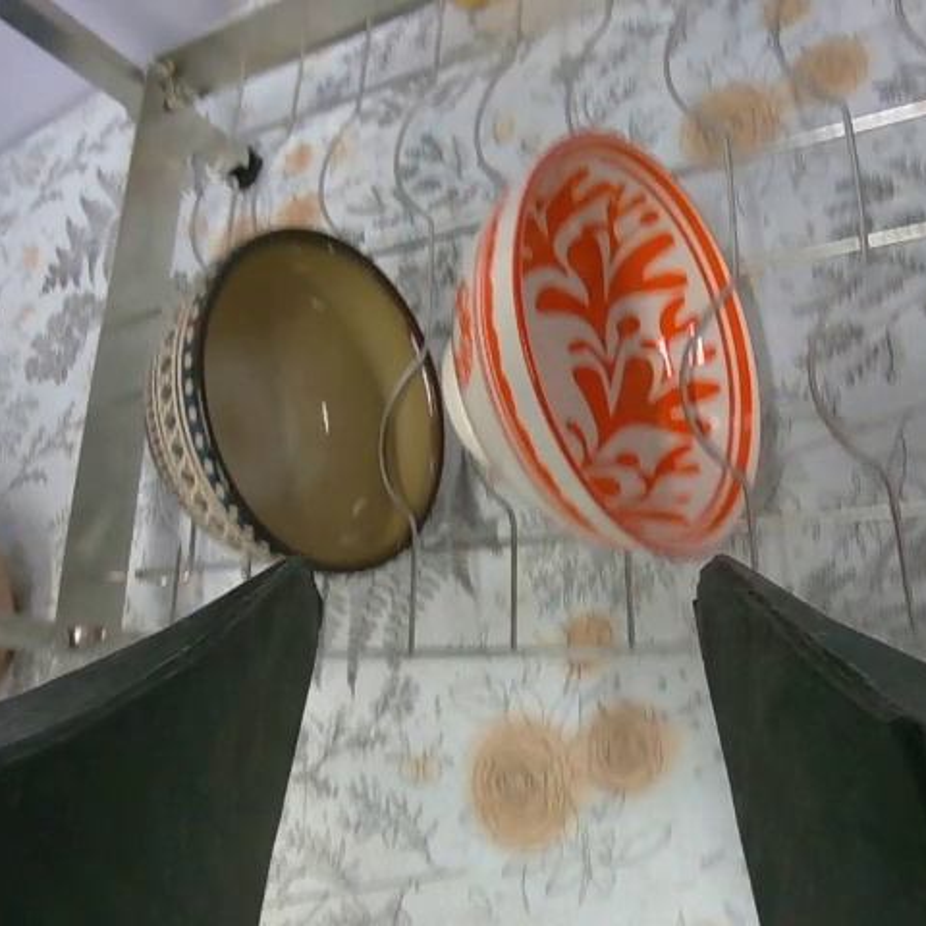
The off-center distance of the orange-red patterned bowl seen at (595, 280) from the gripper centerline is 1.0 inches right.
The side of the gripper that the dish rack seen at (896, 136) is on is the right.
Moving straight along its axis, the tool tip reaches the level of the dish rack seen at (896, 136) after 8.0 inches.
Ignoring sideways offset, the orange-red patterned bowl is ahead of the fingertips along the gripper's pointing direction by 4.5 inches.
